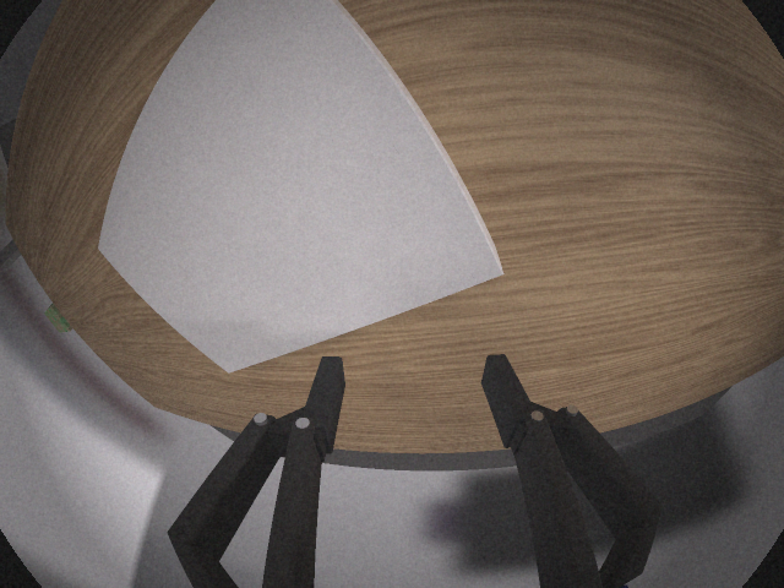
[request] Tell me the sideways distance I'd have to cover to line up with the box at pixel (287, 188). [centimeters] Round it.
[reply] 5 centimeters left or so.
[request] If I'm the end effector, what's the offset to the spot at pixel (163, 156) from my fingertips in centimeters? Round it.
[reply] 12 centimeters left, 10 centimeters up and 1 centimeter forward.
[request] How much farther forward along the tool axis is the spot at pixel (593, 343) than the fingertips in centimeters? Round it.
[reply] 5 centimeters or so.
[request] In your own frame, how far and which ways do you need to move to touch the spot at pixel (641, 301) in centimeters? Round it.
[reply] The move is 16 centimeters right, 2 centimeters up and 3 centimeters forward.
